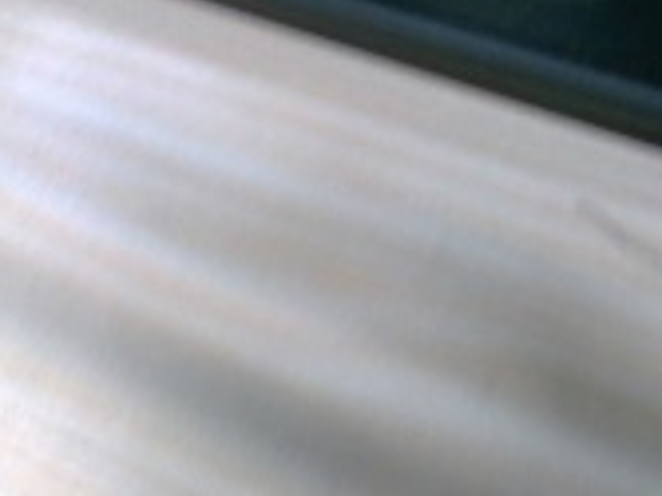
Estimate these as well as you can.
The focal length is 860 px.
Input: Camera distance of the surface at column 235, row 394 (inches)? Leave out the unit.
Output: 6.0
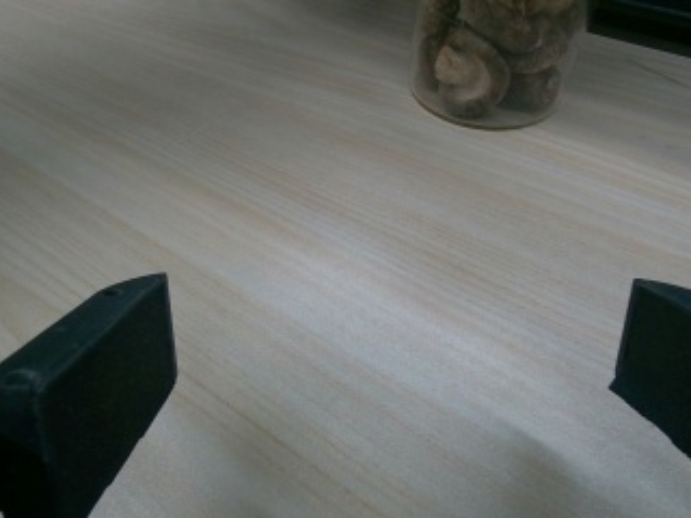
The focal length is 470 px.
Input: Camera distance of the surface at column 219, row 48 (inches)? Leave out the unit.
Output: 9.1
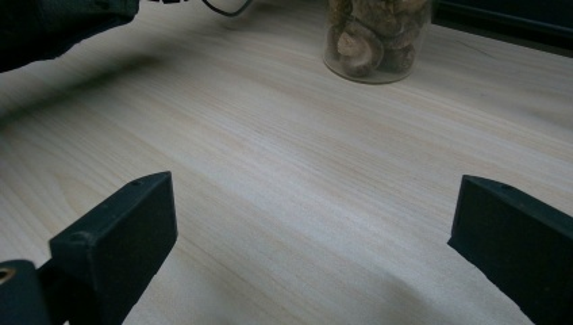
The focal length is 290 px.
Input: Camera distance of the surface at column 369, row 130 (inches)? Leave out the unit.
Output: 6.4
